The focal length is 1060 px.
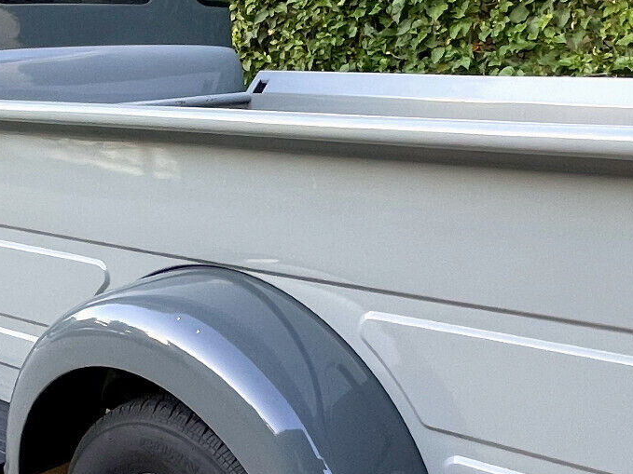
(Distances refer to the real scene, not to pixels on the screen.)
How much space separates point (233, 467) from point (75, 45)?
2092 mm

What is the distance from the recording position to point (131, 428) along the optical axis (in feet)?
7.21

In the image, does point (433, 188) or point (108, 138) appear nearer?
point (433, 188)

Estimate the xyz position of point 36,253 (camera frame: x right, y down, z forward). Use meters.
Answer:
(-0.70, 0.04, 2.63)

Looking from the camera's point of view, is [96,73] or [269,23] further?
[269,23]

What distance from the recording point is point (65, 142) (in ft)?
8.06

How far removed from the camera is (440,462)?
1905 millimetres

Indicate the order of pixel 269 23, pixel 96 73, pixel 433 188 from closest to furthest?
pixel 433 188 → pixel 96 73 → pixel 269 23

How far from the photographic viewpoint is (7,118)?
2495 millimetres

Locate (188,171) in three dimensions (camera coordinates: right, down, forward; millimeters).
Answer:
(-265, -134, 2198)

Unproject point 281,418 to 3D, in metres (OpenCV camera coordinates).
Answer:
(-0.06, 0.32, 1.87)

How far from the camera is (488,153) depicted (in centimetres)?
172

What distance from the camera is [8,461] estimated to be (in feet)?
8.07

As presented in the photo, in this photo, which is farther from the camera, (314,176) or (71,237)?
(71,237)

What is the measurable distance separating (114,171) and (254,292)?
1.66ft

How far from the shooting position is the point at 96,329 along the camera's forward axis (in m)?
2.16

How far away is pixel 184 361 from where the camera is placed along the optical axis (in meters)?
1.99

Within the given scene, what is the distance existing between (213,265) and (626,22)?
2.53 metres

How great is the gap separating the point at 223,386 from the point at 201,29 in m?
2.49

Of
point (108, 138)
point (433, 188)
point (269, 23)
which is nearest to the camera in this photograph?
point (433, 188)

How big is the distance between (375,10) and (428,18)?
0.33 m

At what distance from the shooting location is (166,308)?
2.08 metres

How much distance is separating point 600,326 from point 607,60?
2.81m
